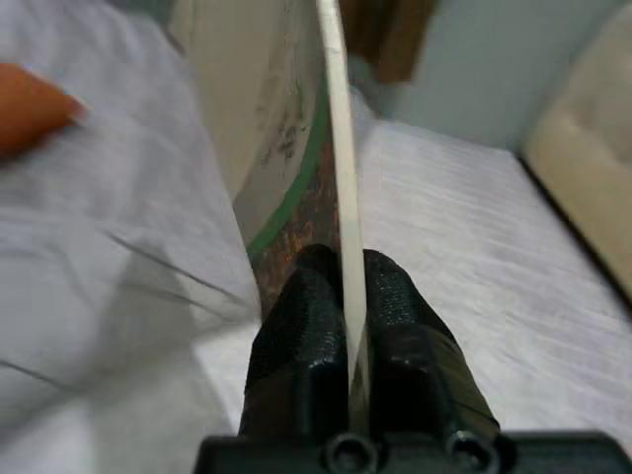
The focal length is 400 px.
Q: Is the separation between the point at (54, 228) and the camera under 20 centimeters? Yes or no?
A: No
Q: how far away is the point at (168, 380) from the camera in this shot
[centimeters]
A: 33.6 centimeters
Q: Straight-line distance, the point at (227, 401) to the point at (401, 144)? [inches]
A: 28.3 inches
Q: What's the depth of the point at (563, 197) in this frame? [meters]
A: 0.786 meters
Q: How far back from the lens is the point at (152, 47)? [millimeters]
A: 833 millimeters
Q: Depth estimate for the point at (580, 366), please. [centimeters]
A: 50.2 centimeters
